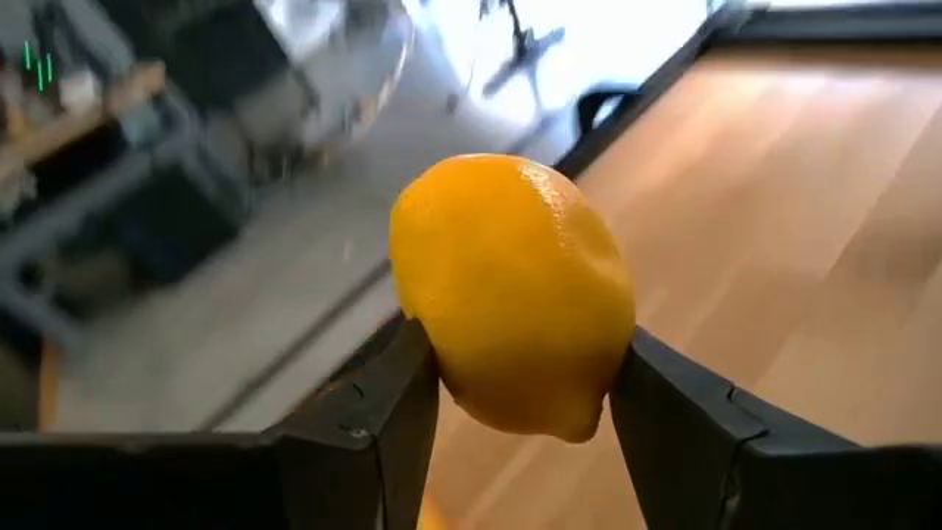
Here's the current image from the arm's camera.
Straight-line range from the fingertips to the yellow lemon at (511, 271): 0.027 meters.
